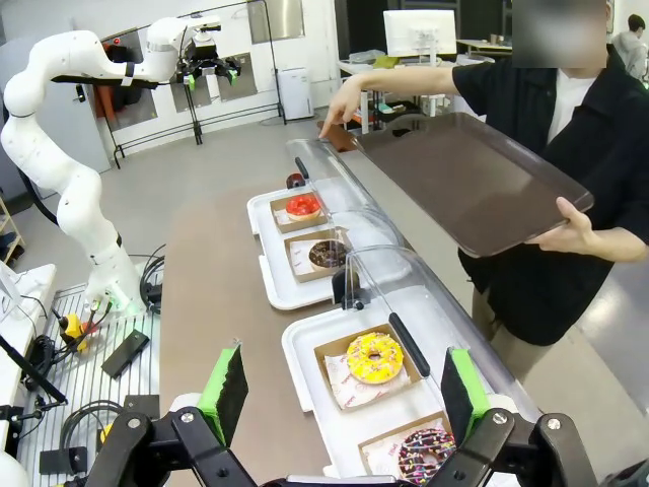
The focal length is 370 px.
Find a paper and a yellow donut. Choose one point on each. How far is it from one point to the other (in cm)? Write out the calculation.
Paper: at (352, 393), depth ≈ 56.5 cm
Yellow donut: at (375, 357), depth ≈ 60.3 cm
Gap across the image ≈ 6.4 cm
Depth gap = 60.3 - 56.5 = 3.8 cm
Total distance = √(gap across the image² + depth gap²) = √(6.4² + 3.8²) = 7.4 cm
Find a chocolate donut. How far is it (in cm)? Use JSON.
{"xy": [328, 254], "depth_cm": 79.7}
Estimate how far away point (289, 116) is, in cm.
412.0
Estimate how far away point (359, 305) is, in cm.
65.6
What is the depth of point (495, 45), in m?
3.40
